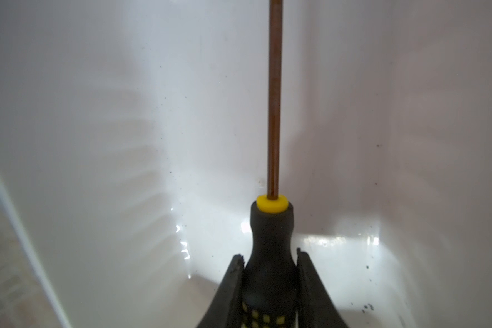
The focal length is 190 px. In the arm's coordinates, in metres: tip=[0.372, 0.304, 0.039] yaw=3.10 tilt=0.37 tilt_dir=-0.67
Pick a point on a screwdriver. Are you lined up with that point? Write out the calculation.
Screwdriver: pixel (269, 288)
Going straight down, the gripper lands at: (275, 273)
Error right in the image ~ 0.003 m
Error up in the image ~ 0.010 m, after correcting for the viewing angle (in raw pixels, the point is below the landing spot)
Image right, in the arm's axes = (cos(yaw), sin(yaw)) = (cos(3.10), sin(3.10)) = (-0.999, 0.042)
Image up, in the arm's axes = (-sin(yaw), cos(yaw)) = (-0.042, -0.999)
Move = error right * image right + error up * image up = 0.003 * (-0.999, 0.042) + 0.010 * (-0.042, -0.999) = (-0.003, -0.010) m
New position = tip + move = (0.372, 0.304) + (-0.003, -0.010) = (0.369, 0.294) m
Length of the move = sqrt((-0.003)**2 + (-0.010)**2) = 0.010 m
Lined up (within 0.02 m)? 0.010 < 0.02, so yes
